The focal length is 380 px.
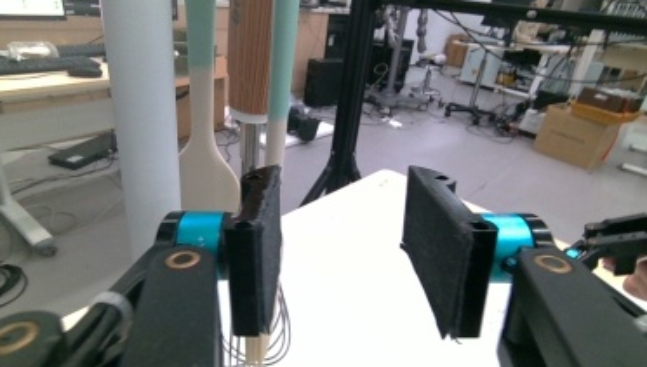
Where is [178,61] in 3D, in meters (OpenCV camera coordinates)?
(-0.566, -0.474, 1.437)

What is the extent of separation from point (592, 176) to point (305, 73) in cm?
240.0

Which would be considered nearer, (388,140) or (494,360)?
(494,360)

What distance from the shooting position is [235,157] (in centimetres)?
231.0

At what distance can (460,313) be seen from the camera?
0.255ft

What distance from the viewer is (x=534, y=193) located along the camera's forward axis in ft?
7.743

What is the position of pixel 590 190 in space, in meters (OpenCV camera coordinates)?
(1.724, 0.044, 2.498)

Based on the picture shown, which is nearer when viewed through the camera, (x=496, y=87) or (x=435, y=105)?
(x=435, y=105)

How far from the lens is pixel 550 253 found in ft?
0.233

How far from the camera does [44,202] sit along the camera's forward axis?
5.437 feet

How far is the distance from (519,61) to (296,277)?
15.960 feet

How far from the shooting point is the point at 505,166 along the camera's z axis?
271.4cm

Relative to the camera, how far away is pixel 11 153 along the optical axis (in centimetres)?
199.9

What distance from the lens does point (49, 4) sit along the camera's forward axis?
1.326 meters

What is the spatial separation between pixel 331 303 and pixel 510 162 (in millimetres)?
2705

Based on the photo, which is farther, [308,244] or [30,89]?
[30,89]

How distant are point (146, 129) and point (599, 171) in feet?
11.246
